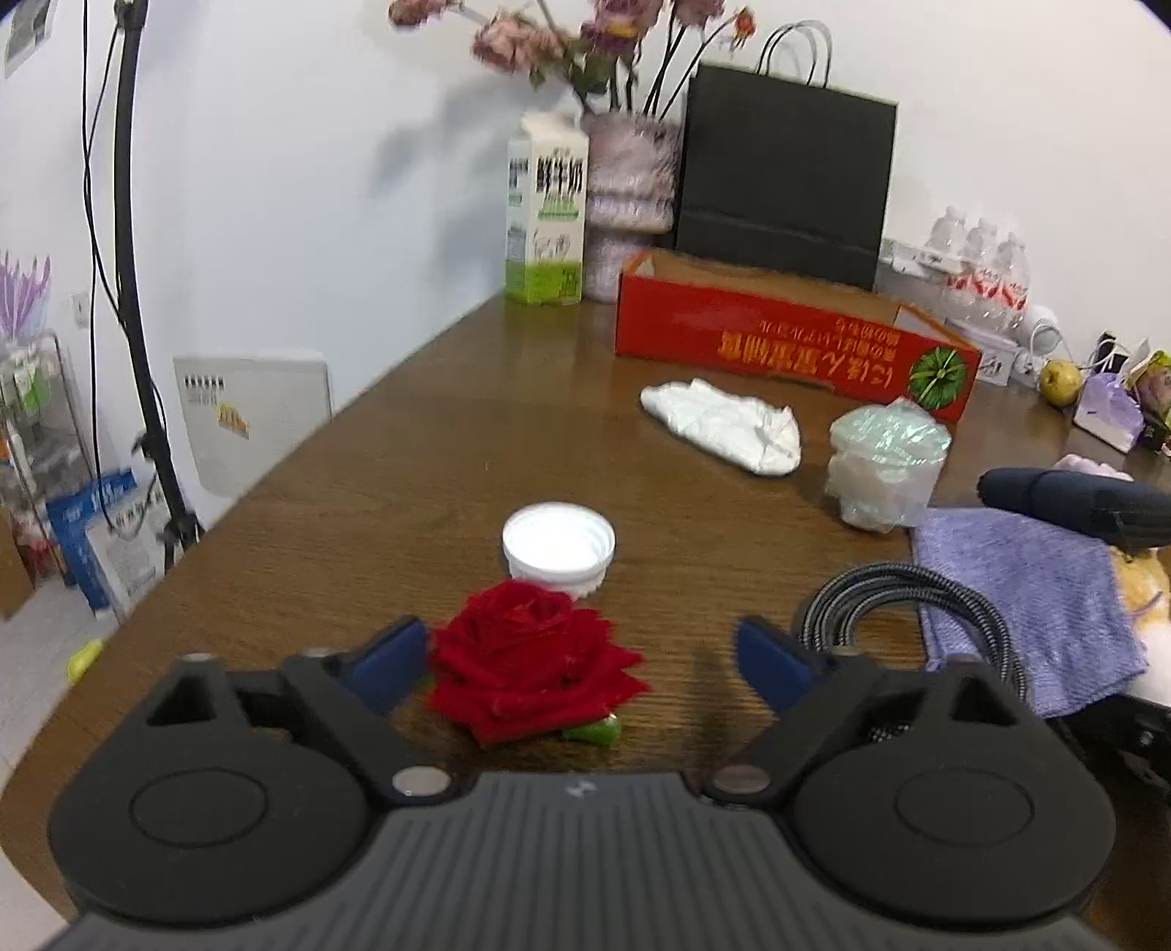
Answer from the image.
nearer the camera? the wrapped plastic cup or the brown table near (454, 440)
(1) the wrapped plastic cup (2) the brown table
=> (1) the wrapped plastic cup
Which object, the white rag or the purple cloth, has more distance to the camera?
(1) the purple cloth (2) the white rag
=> (2) the white rag
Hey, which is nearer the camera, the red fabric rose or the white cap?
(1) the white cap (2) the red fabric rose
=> (2) the red fabric rose
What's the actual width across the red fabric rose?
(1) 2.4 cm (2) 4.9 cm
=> (2) 4.9 cm
